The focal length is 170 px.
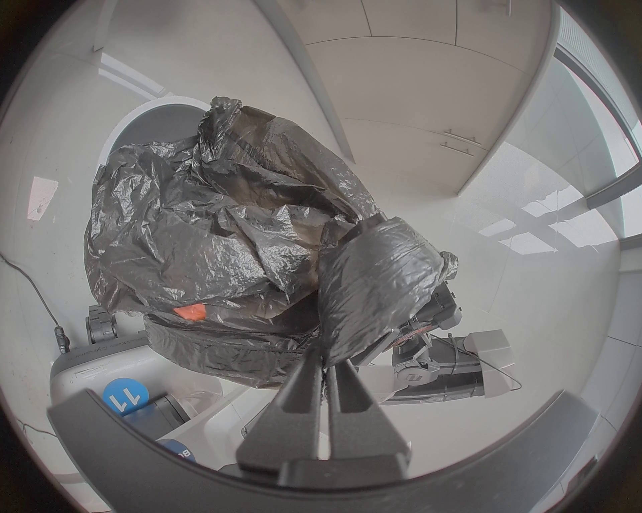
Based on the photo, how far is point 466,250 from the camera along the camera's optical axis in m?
0.783

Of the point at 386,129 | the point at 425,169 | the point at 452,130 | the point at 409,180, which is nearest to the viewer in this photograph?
the point at 452,130

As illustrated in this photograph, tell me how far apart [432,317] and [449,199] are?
998mm

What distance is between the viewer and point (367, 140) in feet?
2.514

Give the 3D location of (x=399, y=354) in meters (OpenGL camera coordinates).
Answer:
(0.112, -0.137, -0.212)

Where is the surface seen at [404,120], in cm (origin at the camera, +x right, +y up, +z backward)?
(33.2, 54.5, -53.5)

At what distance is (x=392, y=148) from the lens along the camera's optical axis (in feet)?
2.438

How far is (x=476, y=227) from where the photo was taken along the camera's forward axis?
769 mm

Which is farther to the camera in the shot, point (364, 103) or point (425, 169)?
point (425, 169)

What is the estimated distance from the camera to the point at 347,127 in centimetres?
72.0

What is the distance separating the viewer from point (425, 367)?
186 mm

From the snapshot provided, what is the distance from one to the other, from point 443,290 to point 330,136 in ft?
3.371

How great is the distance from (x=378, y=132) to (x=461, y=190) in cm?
56.2

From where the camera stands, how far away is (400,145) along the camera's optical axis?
0.694 meters

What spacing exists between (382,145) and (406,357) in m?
0.922

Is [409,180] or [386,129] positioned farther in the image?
[409,180]

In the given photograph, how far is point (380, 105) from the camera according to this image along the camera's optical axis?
1.684 ft

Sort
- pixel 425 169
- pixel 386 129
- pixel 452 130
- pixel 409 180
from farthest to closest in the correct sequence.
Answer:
1. pixel 409 180
2. pixel 425 169
3. pixel 386 129
4. pixel 452 130

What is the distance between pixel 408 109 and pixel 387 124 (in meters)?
0.137

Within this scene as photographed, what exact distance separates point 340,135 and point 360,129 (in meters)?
0.208

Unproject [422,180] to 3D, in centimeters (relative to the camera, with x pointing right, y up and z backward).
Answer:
(61.2, 45.9, -89.2)

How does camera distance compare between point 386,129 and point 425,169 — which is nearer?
point 386,129

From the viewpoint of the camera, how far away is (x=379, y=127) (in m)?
0.639
